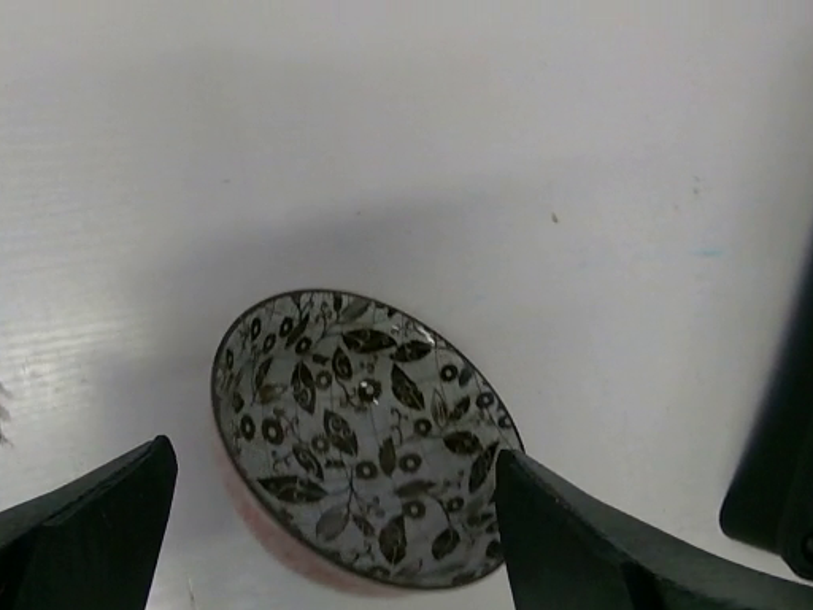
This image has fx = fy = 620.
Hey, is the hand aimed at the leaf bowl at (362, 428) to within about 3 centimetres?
No
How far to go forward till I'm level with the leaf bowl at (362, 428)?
Around 5.9 centimetres forward.
